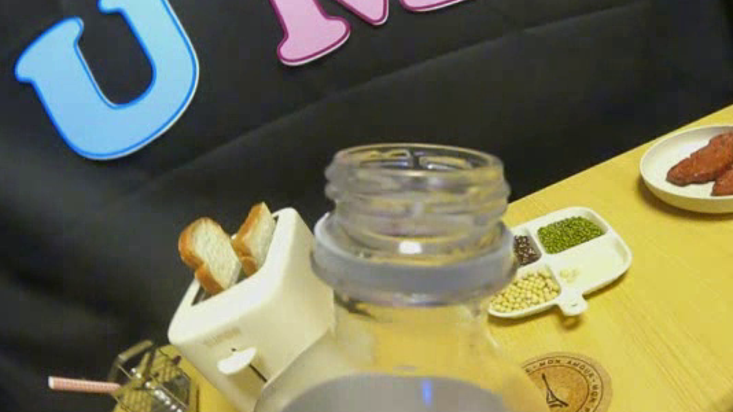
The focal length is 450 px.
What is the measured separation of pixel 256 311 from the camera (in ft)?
0.997

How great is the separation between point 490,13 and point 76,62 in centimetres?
65.2

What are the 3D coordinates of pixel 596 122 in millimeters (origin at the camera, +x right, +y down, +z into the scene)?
(393, -174, 697)

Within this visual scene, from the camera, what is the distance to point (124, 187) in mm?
630

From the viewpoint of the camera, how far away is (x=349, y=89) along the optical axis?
0.638 metres

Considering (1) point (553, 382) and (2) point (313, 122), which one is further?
(2) point (313, 122)

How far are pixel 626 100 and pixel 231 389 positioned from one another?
0.787 m

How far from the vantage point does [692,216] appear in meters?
0.396

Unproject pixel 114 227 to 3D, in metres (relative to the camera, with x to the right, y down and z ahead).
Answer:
(-0.406, 0.030, 0.643)

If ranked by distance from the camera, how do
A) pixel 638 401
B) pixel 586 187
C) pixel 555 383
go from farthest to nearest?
pixel 586 187, pixel 555 383, pixel 638 401

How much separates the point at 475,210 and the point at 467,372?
35mm

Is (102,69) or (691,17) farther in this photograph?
(691,17)

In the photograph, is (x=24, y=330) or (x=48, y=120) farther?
(x=24, y=330)

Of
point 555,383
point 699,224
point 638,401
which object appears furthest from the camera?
point 699,224

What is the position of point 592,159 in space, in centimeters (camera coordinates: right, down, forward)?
(39.2, -10.0, 71.5)

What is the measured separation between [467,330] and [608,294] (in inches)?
13.88

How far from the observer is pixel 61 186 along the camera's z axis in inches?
24.03

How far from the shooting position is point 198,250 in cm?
37.6

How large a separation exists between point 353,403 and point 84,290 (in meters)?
0.771

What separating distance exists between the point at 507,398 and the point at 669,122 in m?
0.875

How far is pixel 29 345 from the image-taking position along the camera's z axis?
0.665 m

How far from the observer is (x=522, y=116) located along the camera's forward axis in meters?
0.679

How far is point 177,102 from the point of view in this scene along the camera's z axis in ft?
2.000
